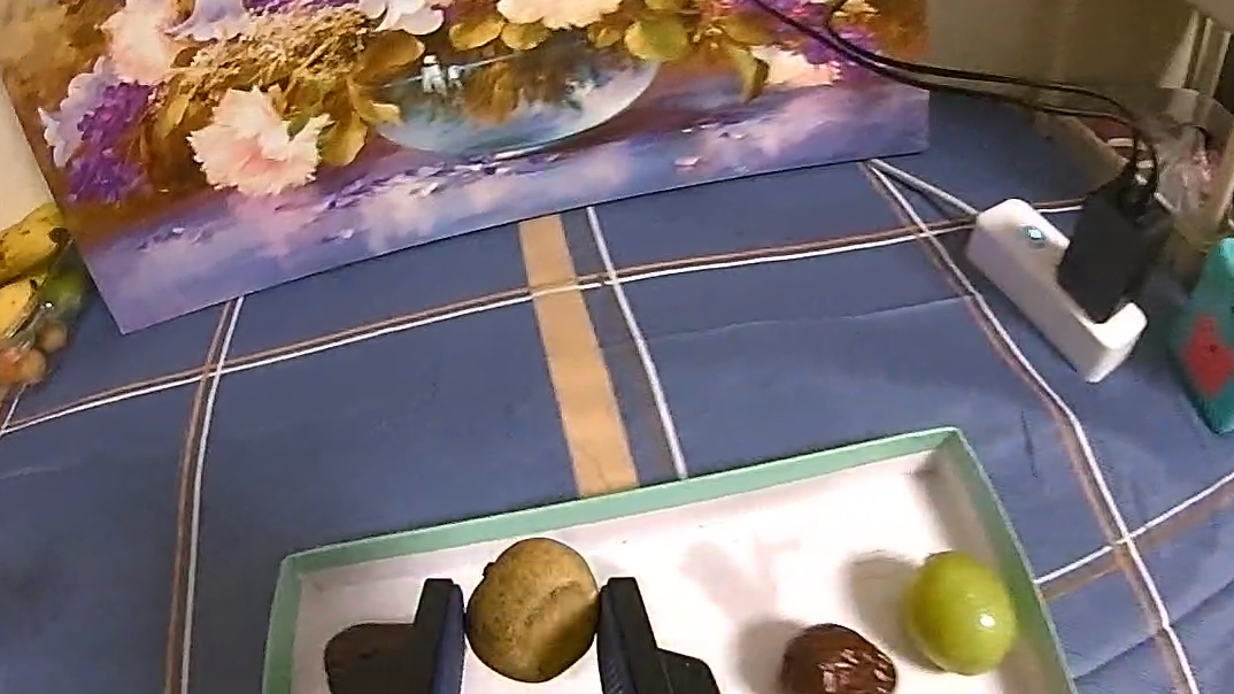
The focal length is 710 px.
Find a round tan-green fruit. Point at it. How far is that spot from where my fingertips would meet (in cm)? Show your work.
Where the fingertips would meet: pixel (527, 612), depth ≈ 12.9 cm
Round tan-green fruit: pixel (534, 611), depth ≈ 11.3 cm
Forward = object depth - fingertip depth = 11.3 - 12.9 = -1.6 cm
Right of the fingertips ≈ 0.1 cm
Down from the fingertips ≈ -0.5 cm
Distance = √(forward² + right² + down²) = √((-1.6)² + 0.1² + (-0.5)²) = 1.7 cm
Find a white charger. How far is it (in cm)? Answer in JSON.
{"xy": [1013, 243], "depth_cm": 31.8}
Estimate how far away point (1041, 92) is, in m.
0.448
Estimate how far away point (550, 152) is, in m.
0.406
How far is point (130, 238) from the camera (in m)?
0.406
